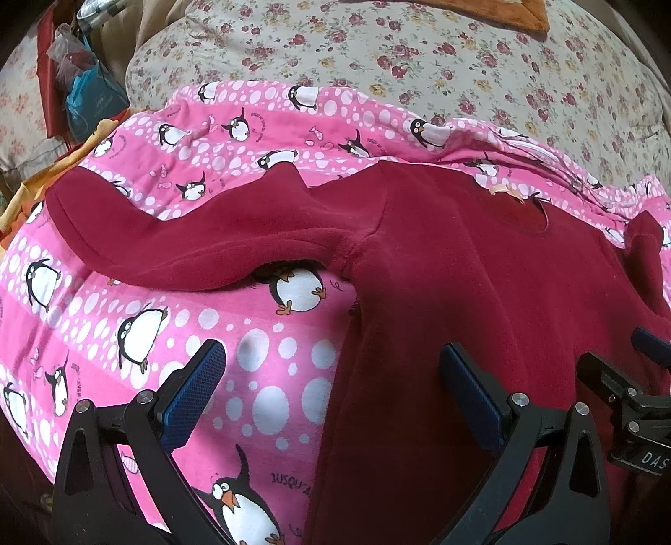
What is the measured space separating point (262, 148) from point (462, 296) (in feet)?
1.10

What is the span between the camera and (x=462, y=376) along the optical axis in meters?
0.09

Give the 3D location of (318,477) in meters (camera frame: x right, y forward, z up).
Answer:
(-0.006, 0.085, -0.087)

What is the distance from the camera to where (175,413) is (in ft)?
0.21

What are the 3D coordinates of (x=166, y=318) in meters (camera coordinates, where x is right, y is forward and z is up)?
(-0.105, 0.138, -0.028)

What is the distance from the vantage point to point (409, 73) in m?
0.29

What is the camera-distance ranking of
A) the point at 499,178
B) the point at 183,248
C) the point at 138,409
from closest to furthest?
the point at 138,409, the point at 183,248, the point at 499,178

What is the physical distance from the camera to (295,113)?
0.32 metres

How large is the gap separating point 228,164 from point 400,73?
288mm

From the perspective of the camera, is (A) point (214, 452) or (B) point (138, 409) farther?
(A) point (214, 452)

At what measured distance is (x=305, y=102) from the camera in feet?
1.03

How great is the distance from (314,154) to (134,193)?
9.63 inches

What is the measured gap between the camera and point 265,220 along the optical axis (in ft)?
0.53

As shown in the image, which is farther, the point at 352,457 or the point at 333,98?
the point at 333,98

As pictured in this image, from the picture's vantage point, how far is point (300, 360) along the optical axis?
126mm

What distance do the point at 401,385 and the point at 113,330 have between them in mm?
197

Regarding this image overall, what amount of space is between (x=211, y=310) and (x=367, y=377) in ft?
0.34

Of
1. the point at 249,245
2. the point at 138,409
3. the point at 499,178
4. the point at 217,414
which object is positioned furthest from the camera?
the point at 499,178

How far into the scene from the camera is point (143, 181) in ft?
0.82

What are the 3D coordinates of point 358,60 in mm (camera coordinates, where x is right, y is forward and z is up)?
(41, 300, 336)

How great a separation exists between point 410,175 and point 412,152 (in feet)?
0.33

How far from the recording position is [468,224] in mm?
194

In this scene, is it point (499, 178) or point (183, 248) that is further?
point (499, 178)
